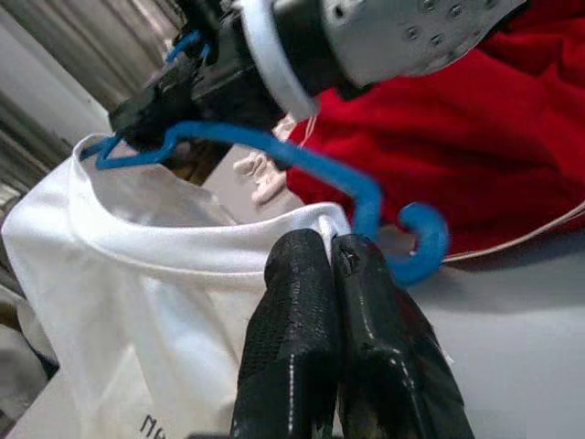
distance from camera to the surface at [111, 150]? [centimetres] around 21.9 cm
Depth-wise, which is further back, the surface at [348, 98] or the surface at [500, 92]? the surface at [500, 92]
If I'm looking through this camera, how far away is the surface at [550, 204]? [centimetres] around 21.6 cm
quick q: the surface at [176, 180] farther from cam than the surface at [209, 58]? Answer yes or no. yes
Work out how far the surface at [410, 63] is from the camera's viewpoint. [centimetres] around 15.5 cm
